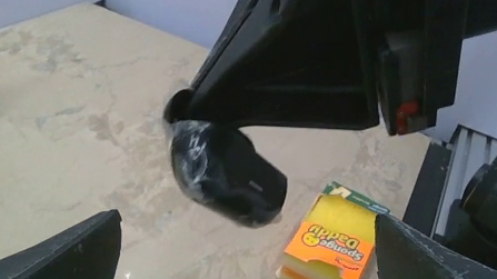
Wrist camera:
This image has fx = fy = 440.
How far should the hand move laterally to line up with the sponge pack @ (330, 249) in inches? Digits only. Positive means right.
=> +2.6
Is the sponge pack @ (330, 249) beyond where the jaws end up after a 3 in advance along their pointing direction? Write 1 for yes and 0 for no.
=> 1
